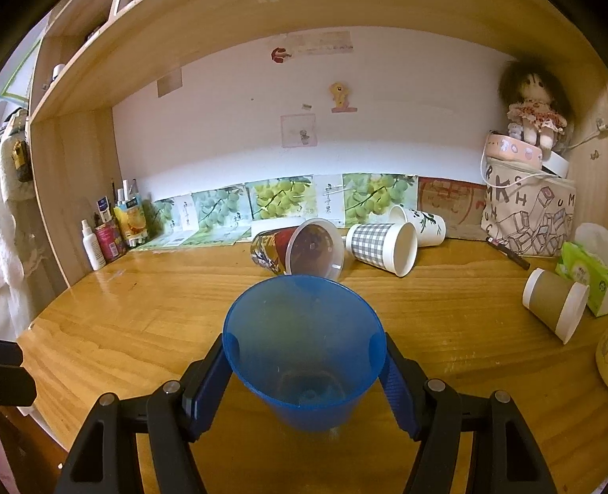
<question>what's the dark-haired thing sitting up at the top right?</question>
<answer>a doll</answer>
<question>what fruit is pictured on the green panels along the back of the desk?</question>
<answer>green grapes</answer>
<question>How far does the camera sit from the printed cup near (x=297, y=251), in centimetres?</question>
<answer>26.8 centimetres.</answer>
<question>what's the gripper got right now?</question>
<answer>a blue translucent cup</answer>
